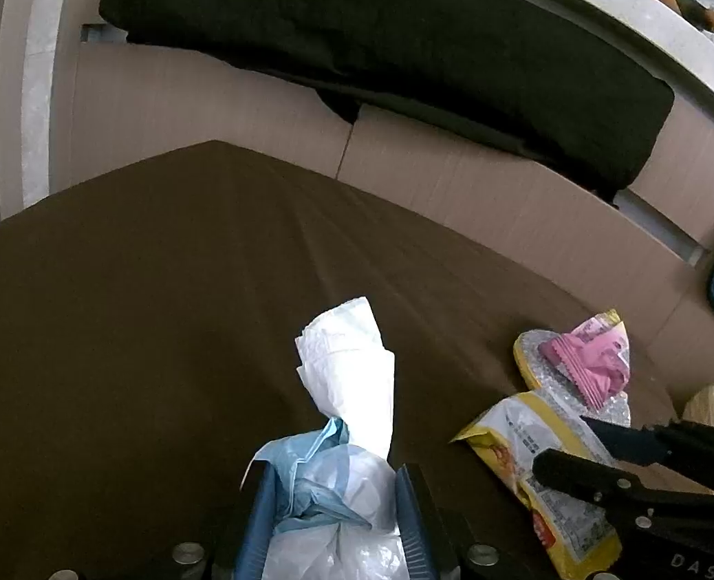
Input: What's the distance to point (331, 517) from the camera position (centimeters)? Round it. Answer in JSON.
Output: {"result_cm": 10}
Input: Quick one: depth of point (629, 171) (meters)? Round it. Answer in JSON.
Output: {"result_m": 0.37}
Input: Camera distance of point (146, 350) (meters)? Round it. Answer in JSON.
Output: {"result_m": 0.18}
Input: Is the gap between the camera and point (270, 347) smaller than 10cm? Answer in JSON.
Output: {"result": false}
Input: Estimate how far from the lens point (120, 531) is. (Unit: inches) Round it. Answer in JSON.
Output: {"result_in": 4}
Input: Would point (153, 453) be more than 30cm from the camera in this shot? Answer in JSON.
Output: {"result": false}
